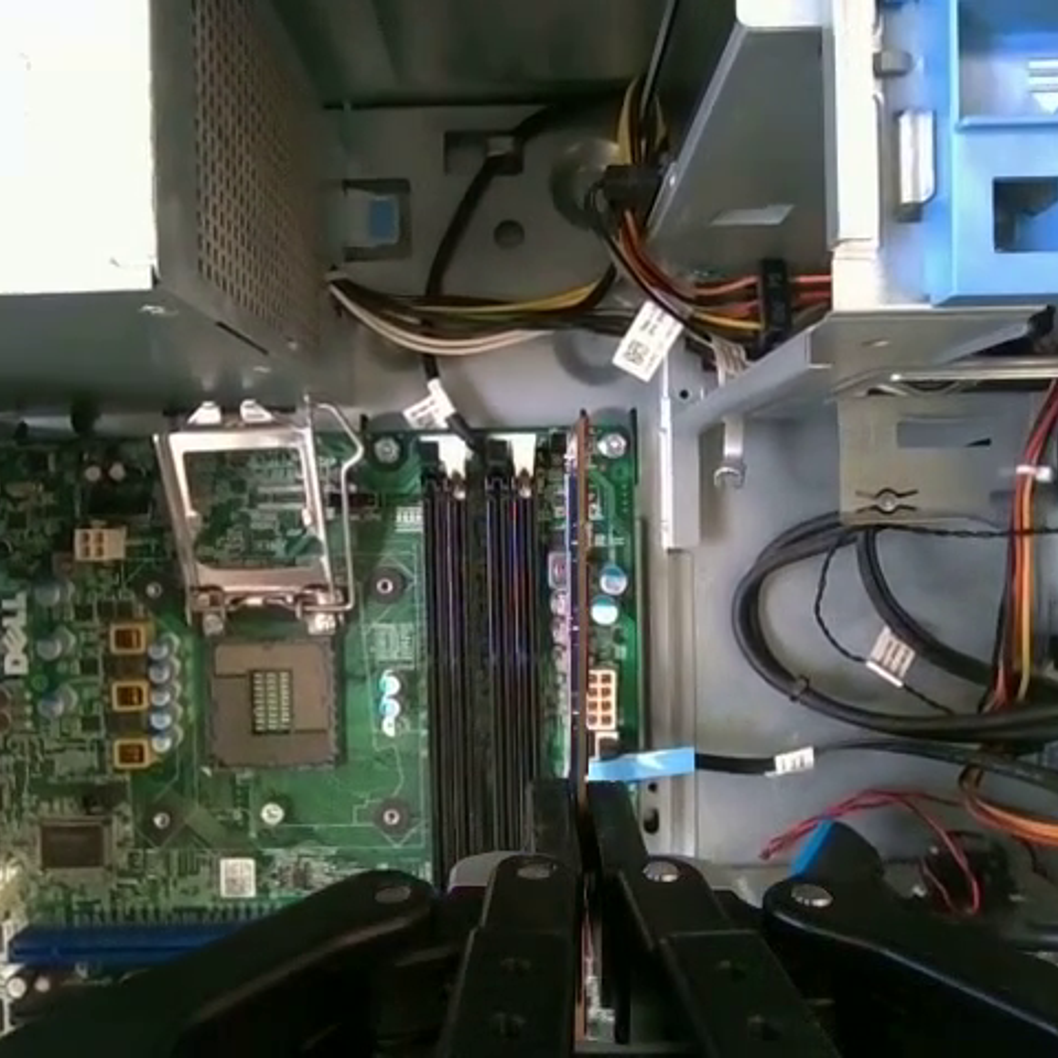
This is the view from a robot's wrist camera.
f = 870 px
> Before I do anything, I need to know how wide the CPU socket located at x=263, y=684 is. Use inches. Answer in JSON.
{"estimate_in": 1.6}
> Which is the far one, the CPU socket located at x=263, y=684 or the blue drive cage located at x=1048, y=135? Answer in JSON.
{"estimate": "CPU socket"}
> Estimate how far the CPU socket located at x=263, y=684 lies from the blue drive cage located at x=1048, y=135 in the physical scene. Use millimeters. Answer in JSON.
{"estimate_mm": 247}
